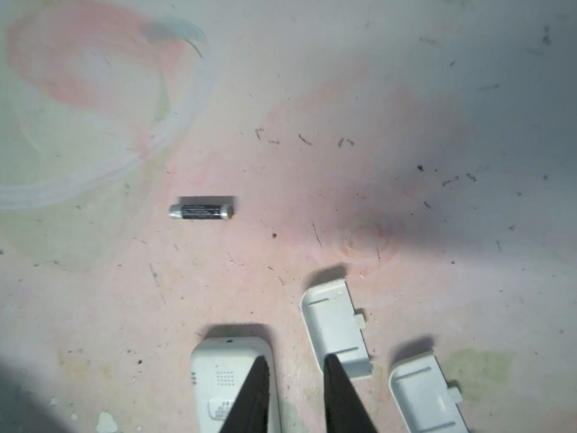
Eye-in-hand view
**Question:** Which one is closer up, the point at x=334, y=372 or the point at x=419, y=84? Answer in a sentence.
**Answer:** The closer one is the point at x=334, y=372.

**Question:** What is the distance between the camera and the point at x=241, y=231 (centimetres)? Answer in a sentence.
**Answer:** It's 17.3 centimeters away.

**Question:** Distance from camera to the point at x=267, y=88 minus distance to the point at x=485, y=276: what is it (centimetres)? Tell me briefly.
**Answer:** by 2.7 centimeters

**Question:** Which is more close to camera, the point at x=428, y=380 or the point at x=35, y=138? Tell me briefly.
**Answer:** The point at x=428, y=380, I think.

